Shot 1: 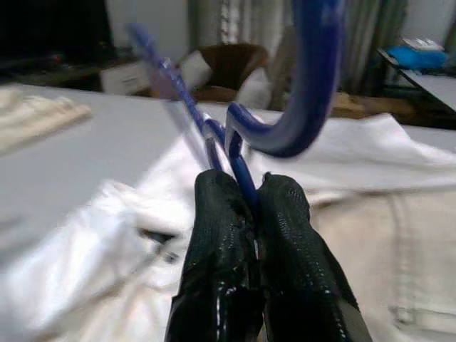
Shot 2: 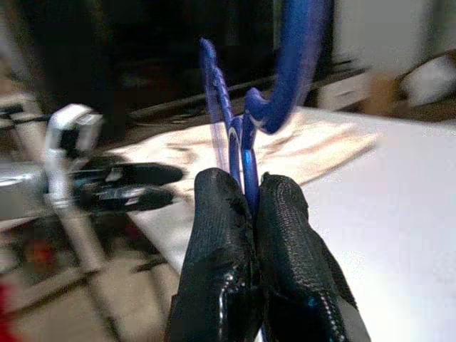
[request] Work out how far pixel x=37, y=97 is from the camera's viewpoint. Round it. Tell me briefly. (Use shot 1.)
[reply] I'd say 68 cm.
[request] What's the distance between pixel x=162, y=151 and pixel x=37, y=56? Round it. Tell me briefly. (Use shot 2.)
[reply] Around 71 cm.
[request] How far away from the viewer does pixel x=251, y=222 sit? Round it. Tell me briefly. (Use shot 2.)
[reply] 8 cm, roughly.
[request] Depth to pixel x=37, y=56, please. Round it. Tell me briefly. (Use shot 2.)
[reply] 104 cm from the camera.
